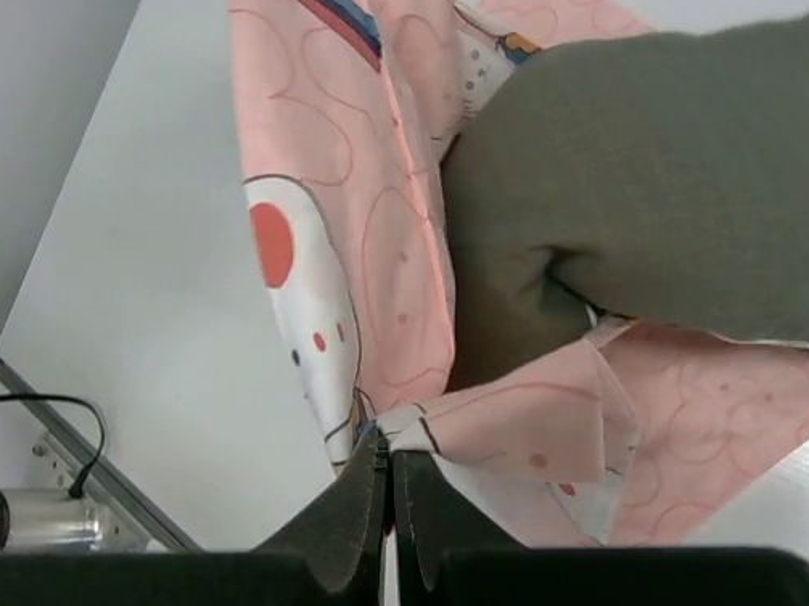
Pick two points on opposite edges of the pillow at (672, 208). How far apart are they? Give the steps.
Real span ≈ 14.0 cm
Opposite edges: (660, 34), (680, 324)
Span in pixels = √((680 - 660)² + (324 - 34)²) = 291 px
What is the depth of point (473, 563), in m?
0.04
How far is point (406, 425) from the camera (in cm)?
14.3
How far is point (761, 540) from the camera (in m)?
0.31
